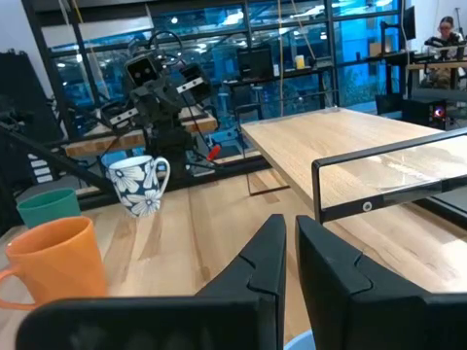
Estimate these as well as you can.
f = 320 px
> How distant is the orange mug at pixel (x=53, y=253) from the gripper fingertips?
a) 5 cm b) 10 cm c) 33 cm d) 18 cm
c
